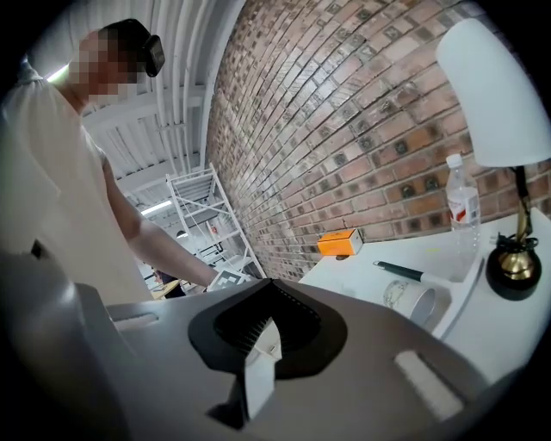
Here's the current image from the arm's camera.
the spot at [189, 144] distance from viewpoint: 202.5 cm.
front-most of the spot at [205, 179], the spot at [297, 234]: The spot at [297, 234].
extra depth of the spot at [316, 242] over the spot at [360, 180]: 30.6 cm.
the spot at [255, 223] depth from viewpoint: 128.8 cm.
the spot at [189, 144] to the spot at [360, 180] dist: 283.8 cm.
